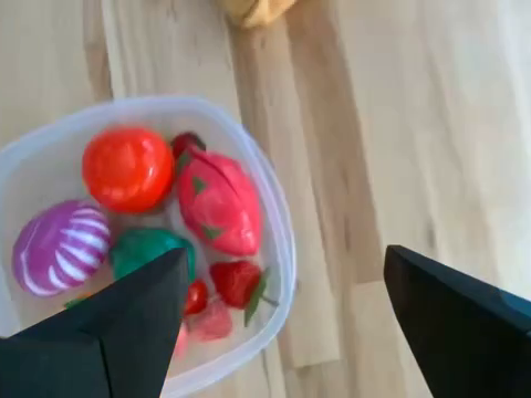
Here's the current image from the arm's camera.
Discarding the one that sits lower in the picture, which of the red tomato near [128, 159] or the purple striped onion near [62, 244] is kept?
the red tomato
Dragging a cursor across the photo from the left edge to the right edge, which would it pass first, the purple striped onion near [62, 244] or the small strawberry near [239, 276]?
the purple striped onion
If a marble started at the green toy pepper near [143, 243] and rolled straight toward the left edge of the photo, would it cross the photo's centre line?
no
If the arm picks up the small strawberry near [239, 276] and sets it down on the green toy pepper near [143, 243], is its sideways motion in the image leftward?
yes
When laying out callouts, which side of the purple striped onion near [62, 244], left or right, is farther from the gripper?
left
